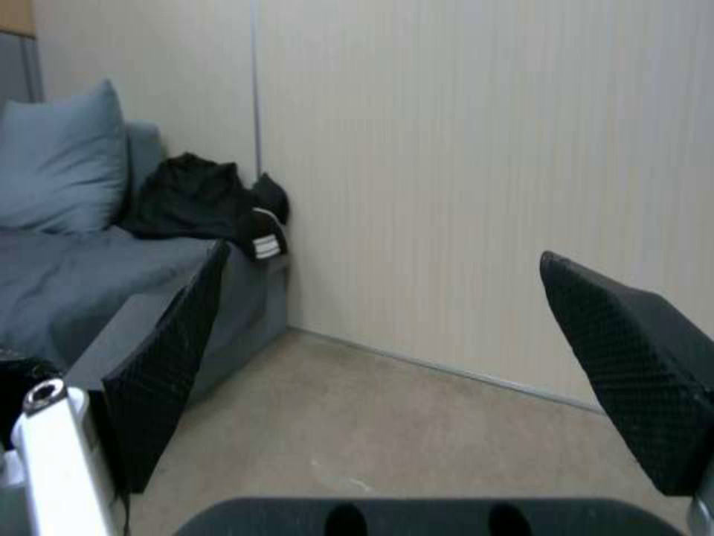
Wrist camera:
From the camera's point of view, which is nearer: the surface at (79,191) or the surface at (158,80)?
the surface at (79,191)
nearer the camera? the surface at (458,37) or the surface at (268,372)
the surface at (458,37)
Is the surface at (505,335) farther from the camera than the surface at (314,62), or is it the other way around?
the surface at (314,62)
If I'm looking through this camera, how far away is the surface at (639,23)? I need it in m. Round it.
0.73 m
